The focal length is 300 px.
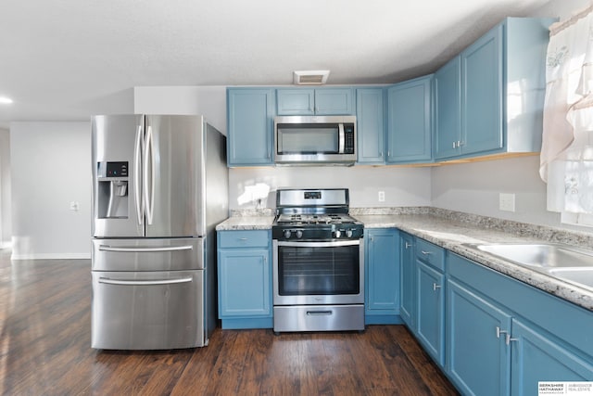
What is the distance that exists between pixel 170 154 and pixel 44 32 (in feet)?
3.76

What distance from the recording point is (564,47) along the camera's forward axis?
4.96 ft

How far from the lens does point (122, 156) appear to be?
2178mm

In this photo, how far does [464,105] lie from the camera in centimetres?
206

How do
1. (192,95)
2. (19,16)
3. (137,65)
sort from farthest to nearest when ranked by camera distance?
(192,95) → (137,65) → (19,16)

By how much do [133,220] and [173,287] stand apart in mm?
583

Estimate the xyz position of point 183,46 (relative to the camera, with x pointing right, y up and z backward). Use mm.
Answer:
(-853, 1144, -2244)

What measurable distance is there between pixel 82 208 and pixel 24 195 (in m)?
0.95

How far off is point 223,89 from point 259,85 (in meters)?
0.42

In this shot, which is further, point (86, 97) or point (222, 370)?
point (86, 97)

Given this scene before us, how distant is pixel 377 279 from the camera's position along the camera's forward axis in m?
2.57

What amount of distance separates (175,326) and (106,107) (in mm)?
3238

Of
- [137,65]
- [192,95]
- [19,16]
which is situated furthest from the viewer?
[192,95]

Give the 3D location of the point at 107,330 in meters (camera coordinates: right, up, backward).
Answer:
(-1.42, -0.99, -2.22)

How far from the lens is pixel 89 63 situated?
2.56 m

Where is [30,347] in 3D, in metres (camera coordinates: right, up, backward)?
(-2.07, -1.16, -2.30)

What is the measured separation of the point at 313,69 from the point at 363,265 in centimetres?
179

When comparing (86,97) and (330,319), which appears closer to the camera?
(330,319)

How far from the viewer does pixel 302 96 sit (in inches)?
112

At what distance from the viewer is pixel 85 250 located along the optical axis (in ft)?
16.5

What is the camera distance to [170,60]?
249cm

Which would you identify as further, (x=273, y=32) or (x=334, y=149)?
(x=334, y=149)

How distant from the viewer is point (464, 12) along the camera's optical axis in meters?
1.85
